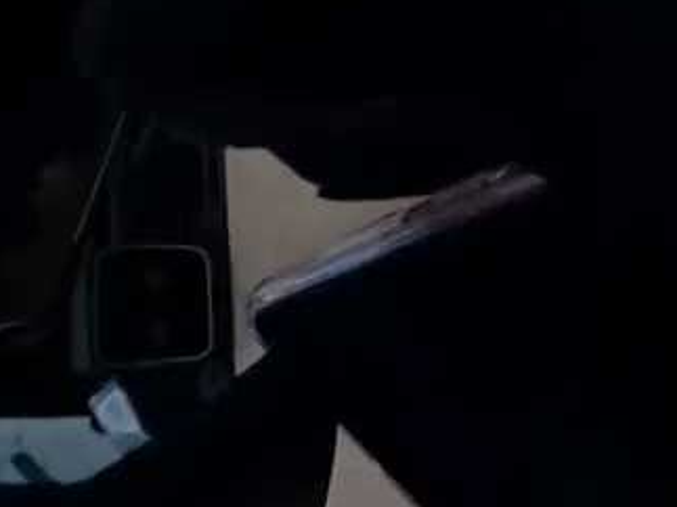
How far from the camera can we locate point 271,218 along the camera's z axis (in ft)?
0.816

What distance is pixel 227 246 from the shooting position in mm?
268

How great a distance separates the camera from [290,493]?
70 mm

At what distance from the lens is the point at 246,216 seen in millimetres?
261

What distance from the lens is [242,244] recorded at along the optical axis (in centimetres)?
26.4

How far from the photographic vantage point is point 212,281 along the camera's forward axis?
263 mm

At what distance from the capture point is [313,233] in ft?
0.747

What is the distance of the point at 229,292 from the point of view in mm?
265
